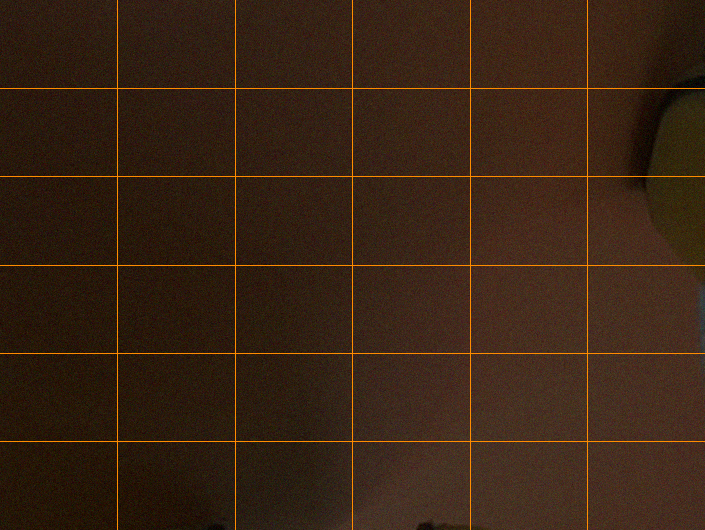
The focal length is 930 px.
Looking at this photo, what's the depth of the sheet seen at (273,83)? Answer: Around 0.076 meters.
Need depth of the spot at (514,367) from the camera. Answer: Around 0.109 meters.
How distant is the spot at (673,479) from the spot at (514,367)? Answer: Around 0.047 meters.
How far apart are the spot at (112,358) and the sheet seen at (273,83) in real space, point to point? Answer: Around 0.026 meters.
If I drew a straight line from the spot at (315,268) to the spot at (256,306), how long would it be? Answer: Around 0.007 meters.
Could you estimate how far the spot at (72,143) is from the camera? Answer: Around 0.068 meters.
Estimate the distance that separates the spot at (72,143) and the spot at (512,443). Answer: Around 0.068 meters.
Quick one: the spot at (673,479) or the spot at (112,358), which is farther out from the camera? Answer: The spot at (673,479).
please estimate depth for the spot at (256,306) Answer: Around 0.083 meters.
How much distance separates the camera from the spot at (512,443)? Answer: Around 0.114 meters.
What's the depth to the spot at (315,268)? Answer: Around 0.086 meters.
